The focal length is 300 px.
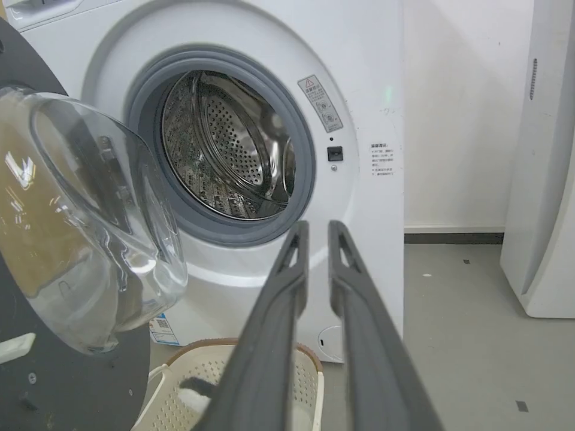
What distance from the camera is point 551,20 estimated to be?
0.46m

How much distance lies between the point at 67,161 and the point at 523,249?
84.0 cm

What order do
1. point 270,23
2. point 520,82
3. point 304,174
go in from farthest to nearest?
point 520,82, point 304,174, point 270,23

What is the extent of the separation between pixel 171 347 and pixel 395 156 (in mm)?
733

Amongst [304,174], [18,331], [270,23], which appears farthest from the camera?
[304,174]

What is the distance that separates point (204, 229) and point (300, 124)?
0.28 m

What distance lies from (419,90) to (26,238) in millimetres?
869

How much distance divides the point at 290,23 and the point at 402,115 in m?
0.18

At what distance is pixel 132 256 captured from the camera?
0.27 meters

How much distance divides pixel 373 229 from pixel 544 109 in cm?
42.4

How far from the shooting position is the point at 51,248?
0.721 ft

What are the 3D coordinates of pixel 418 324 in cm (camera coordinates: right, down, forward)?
(32.7, 27.2, 71.0)

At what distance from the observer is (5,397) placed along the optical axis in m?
0.17

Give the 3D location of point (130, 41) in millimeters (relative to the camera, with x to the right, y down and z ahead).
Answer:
(-231, -258, 447)

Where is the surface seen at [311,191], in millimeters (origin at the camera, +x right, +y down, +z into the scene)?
(39, -39, 476)

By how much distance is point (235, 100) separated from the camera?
2.737ft

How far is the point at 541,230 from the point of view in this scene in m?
0.57

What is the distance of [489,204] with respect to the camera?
0.86 metres

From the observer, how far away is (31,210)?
0.699ft

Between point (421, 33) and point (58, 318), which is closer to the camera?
point (58, 318)

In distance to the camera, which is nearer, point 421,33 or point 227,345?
point 227,345

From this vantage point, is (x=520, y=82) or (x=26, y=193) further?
(x=520, y=82)

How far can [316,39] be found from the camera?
0.36 metres
